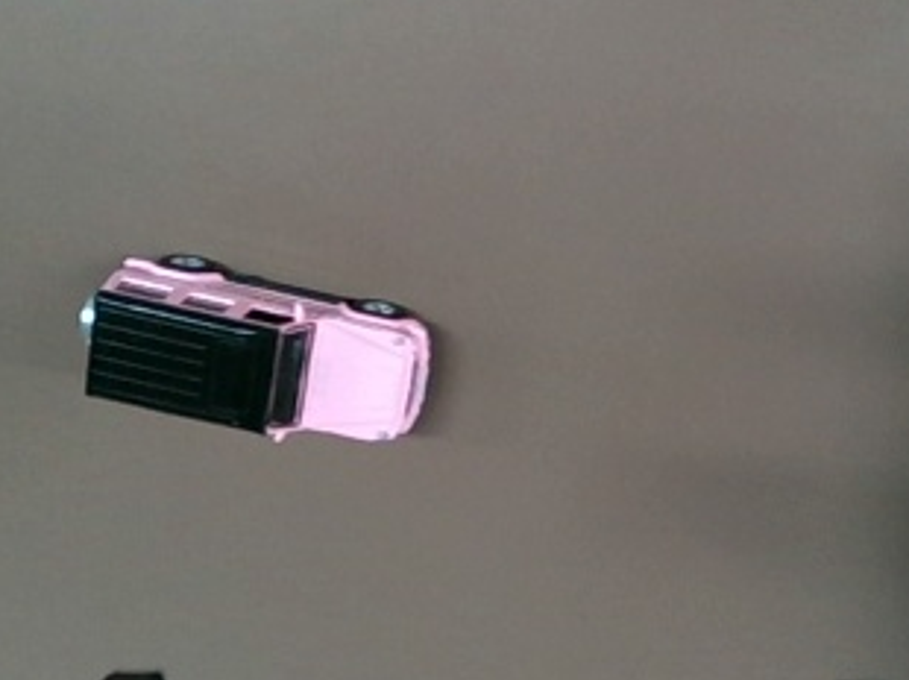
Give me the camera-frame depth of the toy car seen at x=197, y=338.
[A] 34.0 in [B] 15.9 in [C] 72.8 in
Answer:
[B] 15.9 in
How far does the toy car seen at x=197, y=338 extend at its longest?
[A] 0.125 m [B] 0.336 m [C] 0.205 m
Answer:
[A] 0.125 m
